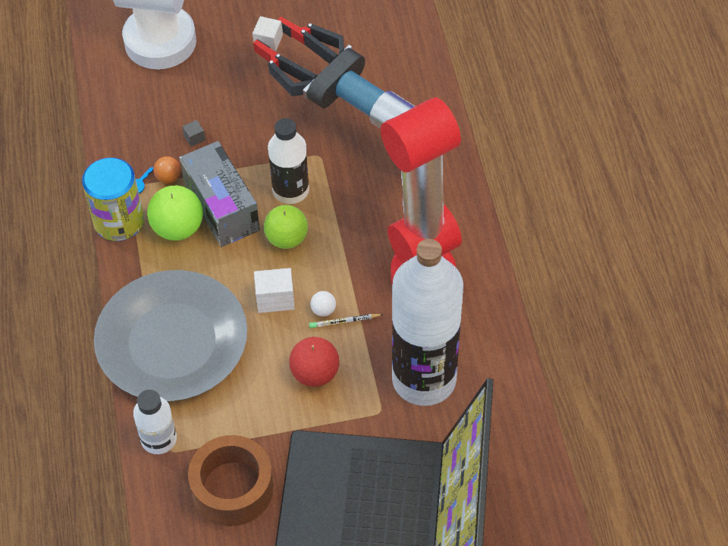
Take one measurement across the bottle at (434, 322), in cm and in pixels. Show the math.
True size ~ 8.5 cm
Opposite edges: (392, 321), (459, 323)
Apparent size = sqrt((459 - 392)**2 + (323 - 321)**2) = 67 px
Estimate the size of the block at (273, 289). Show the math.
True size ~ 5.9 cm
Opposite edges: (272, 270), (276, 311)
Apparent size = sqrt((276 - 272)**2 + (311 - 270)**2) = 41 px
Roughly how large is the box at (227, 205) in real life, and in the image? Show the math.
True size ~ 14.5 cm
Opposite edges: (195, 150), (245, 236)
Apparent size = sqrt((245 - 195)**2 + (236 - 150)**2) = 99 px
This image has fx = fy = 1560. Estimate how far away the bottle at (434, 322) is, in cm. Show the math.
Depth = focal length * true size / apparent size = 1560 * 8.5 / 67 = 197.9 cm
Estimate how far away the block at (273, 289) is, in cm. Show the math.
Depth = focal length * true size / apparent size = 1560 * 5.9 / 41 = 224.5 cm
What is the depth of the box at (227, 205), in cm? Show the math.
Depth = focal length * true size / apparent size = 1560 * 14.5 / 99 = 228.5 cm
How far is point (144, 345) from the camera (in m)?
2.157
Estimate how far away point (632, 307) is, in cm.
325.7
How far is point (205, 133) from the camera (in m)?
2.369
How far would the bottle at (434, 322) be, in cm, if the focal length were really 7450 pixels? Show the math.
Depth = focal length * true size / apparent size = 7450 * 8.5 / 67 = 945.1 cm
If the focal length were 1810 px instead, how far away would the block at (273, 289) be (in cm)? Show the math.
Depth = focal length * true size / apparent size = 1810 * 5.9 / 41 = 260.5 cm
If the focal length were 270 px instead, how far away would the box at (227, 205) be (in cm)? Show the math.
Depth = focal length * true size / apparent size = 270 * 14.5 / 99 = 39.5 cm
